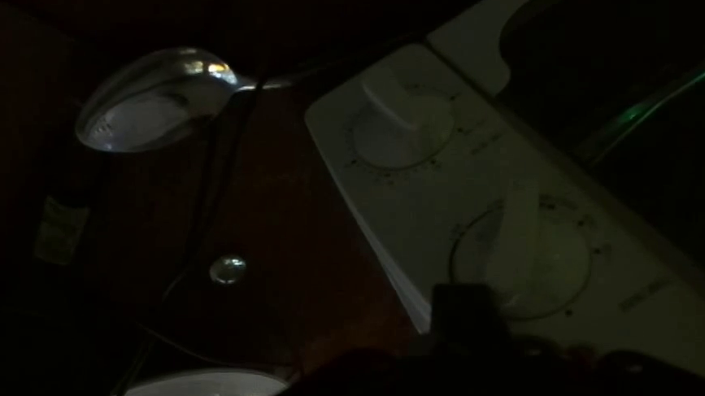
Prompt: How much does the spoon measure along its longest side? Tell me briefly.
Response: At full length, the spoon measures close to 2.4 inches.

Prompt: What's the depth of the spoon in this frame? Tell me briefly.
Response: The spoon sits 8.7 inches from the camera.

